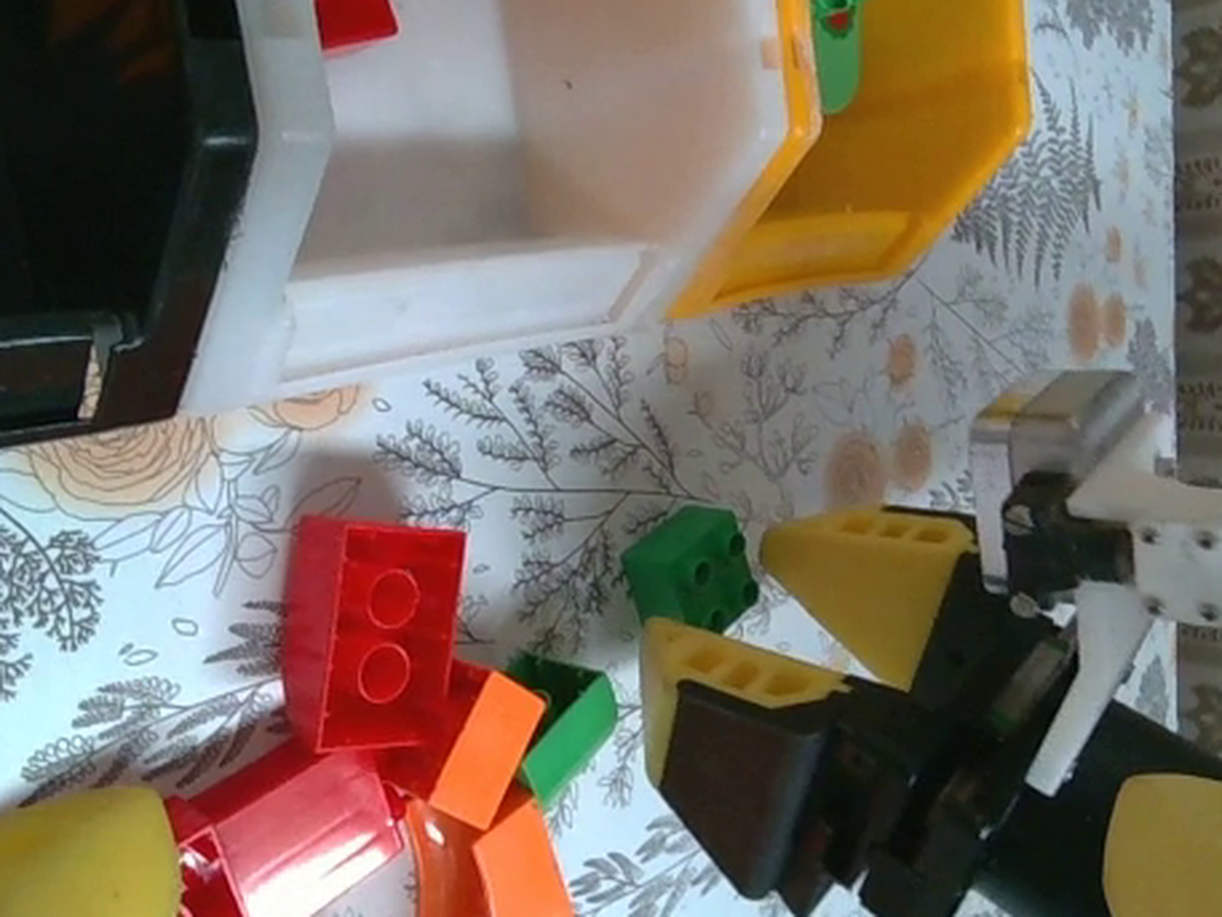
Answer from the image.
Q: To shift a digital zoom from framing the green brick @ column 685, row 568 to framing the red block @ column 373, row 592, which horizontal direction must the view pan in the image, right or left?
A: left
Q: If the red block @ column 373, row 592 is going to bump into the green brick @ column 685, row 568 by moving sideways, it has to move which way in the picture, right or left?
A: right
